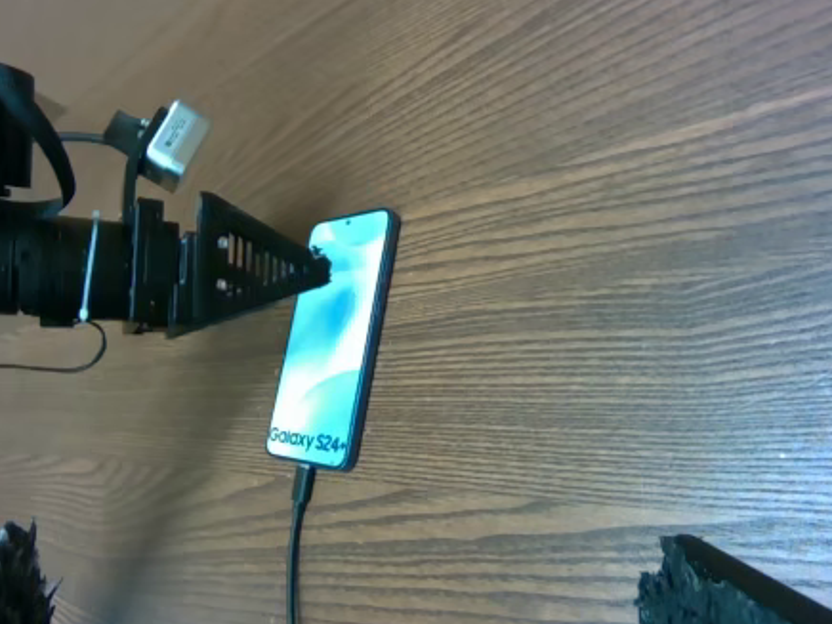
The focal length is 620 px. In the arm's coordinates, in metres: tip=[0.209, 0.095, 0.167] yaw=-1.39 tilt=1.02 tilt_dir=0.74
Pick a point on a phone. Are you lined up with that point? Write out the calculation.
Phone: pixel (313, 437)
Where the gripper would land, going straight down: (689, 572)
Offset right in the picture ≈ -0.192 m
Offset up in the picture ≈ 0.075 m
Picture right, in the arm's axes = (cos(yaw), sin(yaw)) = (cos(-1.39), sin(-1.39)) = (0.180, -0.984)
Picture up, in the arm's axes = (-sin(yaw), cos(yaw)) = (0.984, 0.180)
Move = offset right * picture right + offset up * picture up = -0.192 * (0.180, -0.984) + 0.075 * (0.984, 0.180) = (0.039, 0.202) m
New position = tip + move = (0.209, 0.095) + (0.039, 0.202) = (0.248, 0.297) m
Distance to move = sqrt(0.039^2 + 0.202^2) = 0.206 m
Lined up (within 0.02 m)? 0.206 >= 0.02, so no
